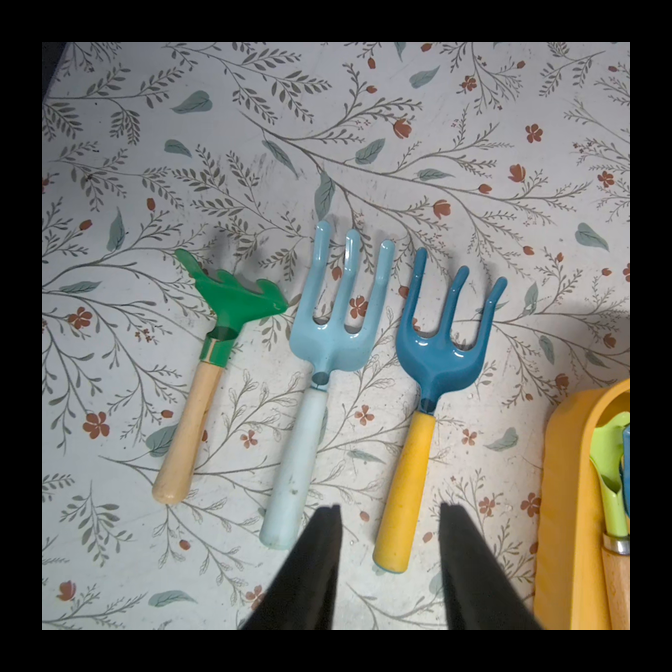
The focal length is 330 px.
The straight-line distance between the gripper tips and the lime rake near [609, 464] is 23.4 centimeters.
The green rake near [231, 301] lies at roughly 24.2 centimeters from the camera.
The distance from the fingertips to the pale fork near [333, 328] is 17.2 centimeters.
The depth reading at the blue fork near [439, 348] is 25.7 centimeters.
